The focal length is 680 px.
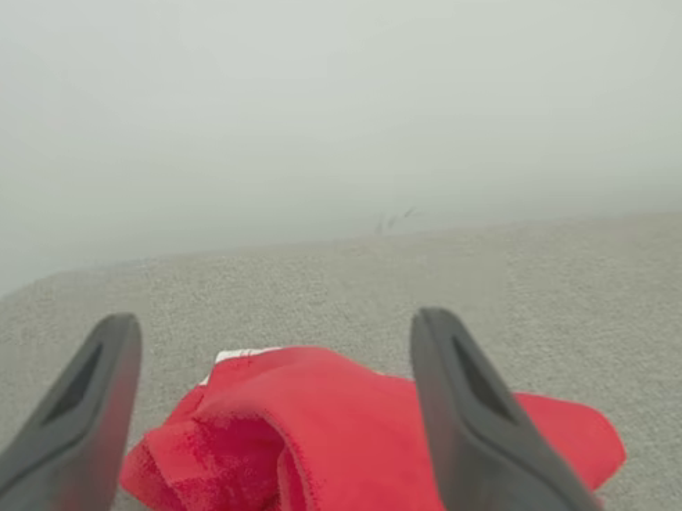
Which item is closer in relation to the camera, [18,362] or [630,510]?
[630,510]

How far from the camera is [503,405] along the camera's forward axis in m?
0.090

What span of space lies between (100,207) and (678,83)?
1.776 ft

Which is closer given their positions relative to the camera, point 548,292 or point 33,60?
point 548,292

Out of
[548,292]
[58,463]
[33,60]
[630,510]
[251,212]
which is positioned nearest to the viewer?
[58,463]

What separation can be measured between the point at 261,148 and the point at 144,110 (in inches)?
4.25

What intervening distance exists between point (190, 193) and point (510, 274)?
335 millimetres

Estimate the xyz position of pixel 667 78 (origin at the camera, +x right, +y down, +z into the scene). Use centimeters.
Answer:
(29.2, -15.7, 69.9)

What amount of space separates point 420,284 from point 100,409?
315 millimetres

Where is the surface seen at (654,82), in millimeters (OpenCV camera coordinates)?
(281, -153, 698)

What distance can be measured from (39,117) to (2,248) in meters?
0.133

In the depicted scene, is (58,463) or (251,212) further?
(251,212)

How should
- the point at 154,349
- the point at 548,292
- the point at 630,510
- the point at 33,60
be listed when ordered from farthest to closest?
the point at 33,60 → the point at 548,292 → the point at 154,349 → the point at 630,510

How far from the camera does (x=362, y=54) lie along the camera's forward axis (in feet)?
2.005

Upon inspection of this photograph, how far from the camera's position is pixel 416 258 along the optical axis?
41.6cm

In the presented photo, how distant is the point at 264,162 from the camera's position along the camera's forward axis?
25.26 inches

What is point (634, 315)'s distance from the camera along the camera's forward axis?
1.228 ft

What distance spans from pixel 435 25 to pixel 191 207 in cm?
25.6

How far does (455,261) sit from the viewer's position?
41.6cm

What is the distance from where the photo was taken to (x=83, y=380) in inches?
3.53

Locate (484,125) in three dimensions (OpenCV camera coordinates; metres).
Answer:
(0.129, -0.116, 0.681)

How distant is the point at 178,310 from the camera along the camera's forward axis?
0.358 meters

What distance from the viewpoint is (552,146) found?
71.3 centimetres
